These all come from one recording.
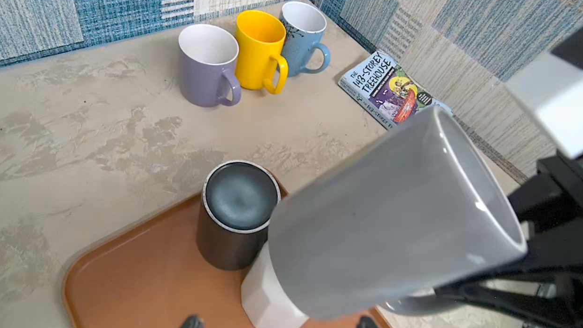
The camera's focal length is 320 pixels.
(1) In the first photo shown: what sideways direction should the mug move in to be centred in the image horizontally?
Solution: left
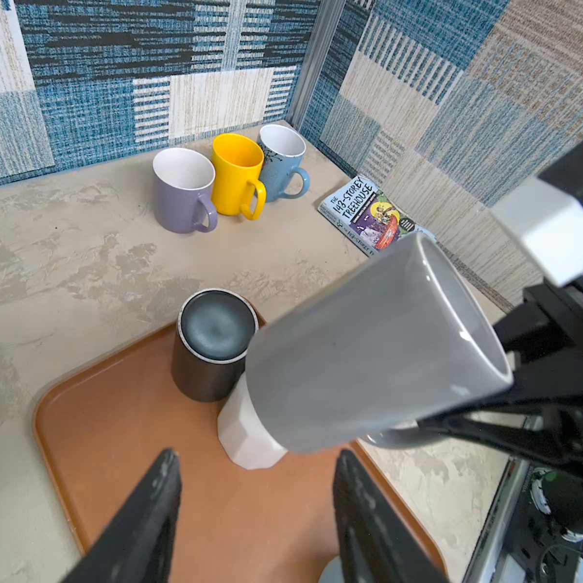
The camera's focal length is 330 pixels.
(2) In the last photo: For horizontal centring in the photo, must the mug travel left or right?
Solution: left
